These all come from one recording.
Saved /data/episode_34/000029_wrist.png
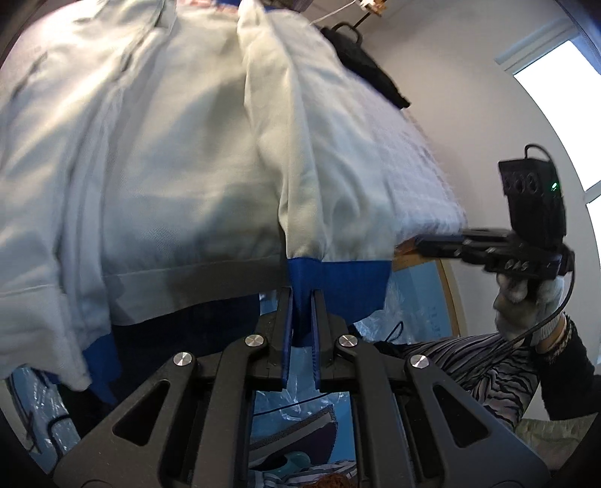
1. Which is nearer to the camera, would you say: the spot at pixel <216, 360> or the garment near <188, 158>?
The spot at pixel <216, 360> is closer to the camera.
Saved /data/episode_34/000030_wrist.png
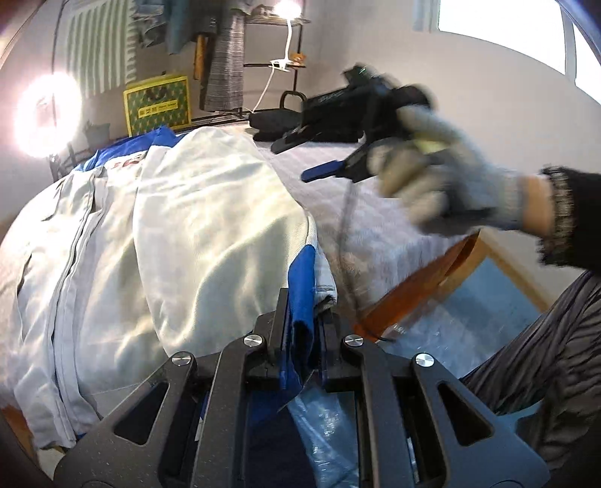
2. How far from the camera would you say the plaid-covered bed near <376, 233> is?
Looks like 27.7cm.
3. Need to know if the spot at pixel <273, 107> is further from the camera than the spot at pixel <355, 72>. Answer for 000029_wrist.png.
No.
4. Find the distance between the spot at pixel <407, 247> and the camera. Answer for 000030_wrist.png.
25.9cm or so.
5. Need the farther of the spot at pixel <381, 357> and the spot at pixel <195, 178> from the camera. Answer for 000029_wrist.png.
I'd go with the spot at pixel <195, 178>.
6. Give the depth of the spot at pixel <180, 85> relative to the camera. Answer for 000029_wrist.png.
About 15.4cm from the camera.
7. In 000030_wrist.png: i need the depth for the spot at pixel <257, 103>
140.3cm from the camera.
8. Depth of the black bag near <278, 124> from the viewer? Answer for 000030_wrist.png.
It's about 53.6cm away.
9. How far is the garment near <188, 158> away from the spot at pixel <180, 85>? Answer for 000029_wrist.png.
Looks like 8.9cm.
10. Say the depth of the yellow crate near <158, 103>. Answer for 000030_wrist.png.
81.6cm from the camera.
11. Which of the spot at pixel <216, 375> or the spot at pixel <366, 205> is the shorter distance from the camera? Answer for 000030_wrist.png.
The nearer one is the spot at pixel <216, 375>.
